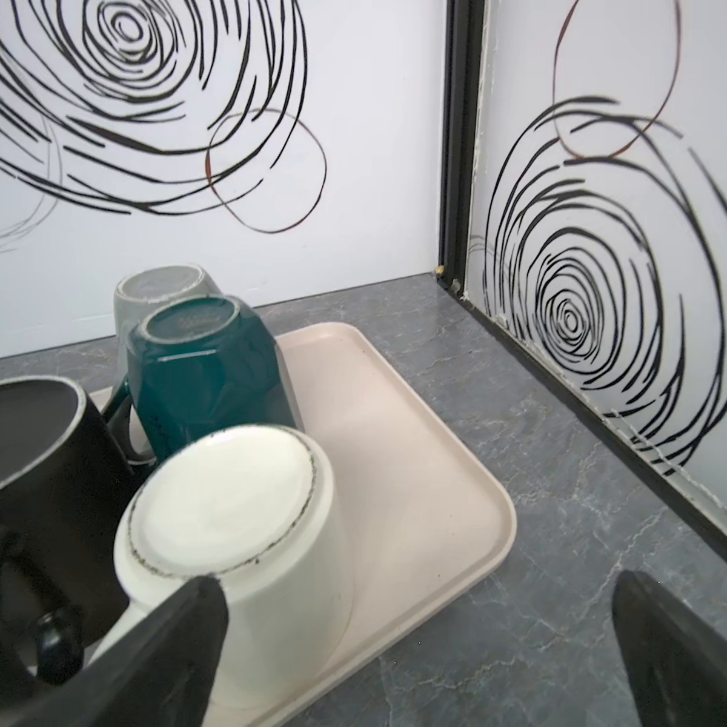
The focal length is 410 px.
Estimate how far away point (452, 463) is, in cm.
27.6
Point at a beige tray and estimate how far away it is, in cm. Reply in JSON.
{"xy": [428, 511], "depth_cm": 24.8}
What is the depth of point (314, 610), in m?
0.162
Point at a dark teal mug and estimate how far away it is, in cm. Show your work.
Pixel: (206, 380)
Endpoints: (113, 392), (281, 356)
Size in the image = √((281 - 113)² + (392 - 356)²) = 172 px
Actual size ≈ 8.8 cm
Distance = focal length × actual size / size in the image = 410 × 8.8 / 172 = 21.0 cm
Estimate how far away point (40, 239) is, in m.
0.389
